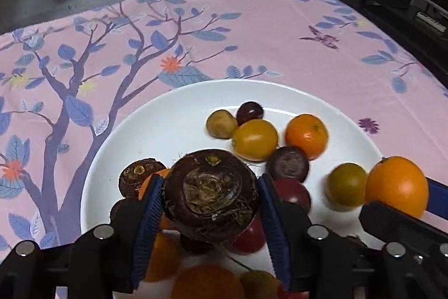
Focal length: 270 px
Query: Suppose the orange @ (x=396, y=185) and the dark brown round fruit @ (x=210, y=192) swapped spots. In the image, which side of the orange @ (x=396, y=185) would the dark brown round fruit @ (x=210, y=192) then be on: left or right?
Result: Right.
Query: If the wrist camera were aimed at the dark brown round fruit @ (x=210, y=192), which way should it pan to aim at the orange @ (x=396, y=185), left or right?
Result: Right.
